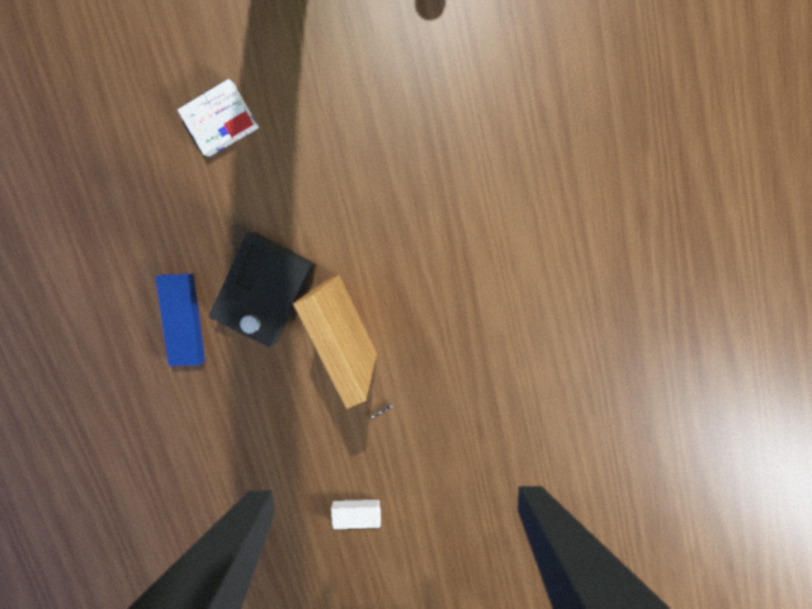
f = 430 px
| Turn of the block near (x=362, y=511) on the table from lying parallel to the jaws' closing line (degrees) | 2 |
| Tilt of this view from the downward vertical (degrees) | 11 |
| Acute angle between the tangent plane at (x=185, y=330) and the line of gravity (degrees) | 90 |
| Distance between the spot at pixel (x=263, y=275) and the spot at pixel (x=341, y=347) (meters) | 0.123 |
